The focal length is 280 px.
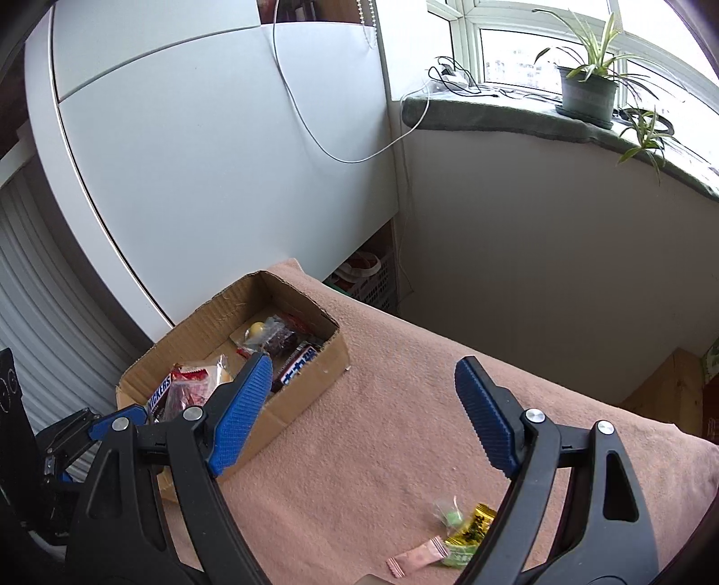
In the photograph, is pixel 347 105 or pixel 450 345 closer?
pixel 450 345

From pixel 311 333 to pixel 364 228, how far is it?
0.41 metres

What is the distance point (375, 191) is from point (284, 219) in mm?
277

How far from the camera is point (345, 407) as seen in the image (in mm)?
254

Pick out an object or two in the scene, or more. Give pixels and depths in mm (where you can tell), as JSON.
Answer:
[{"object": "white cabinet wall", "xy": [202, 180], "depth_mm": 314}, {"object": "pink wrapped candy", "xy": [418, 558]}, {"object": "potted plant", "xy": [584, 90]}]

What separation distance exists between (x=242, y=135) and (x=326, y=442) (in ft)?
1.33

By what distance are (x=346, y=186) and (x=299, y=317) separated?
337 mm

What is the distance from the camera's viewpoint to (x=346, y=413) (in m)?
0.25

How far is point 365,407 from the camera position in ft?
0.82

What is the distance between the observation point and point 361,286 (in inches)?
31.41

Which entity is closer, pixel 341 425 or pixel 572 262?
pixel 341 425

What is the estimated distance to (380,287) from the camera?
894mm

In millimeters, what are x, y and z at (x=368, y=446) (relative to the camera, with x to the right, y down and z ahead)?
(7, 148, 222)

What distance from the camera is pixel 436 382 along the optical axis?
0.848 feet

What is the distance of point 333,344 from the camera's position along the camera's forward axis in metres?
0.25

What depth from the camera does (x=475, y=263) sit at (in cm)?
70.0

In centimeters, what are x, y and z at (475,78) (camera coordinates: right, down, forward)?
(51.3, -91.9, 90.9)

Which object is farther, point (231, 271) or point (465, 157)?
point (465, 157)
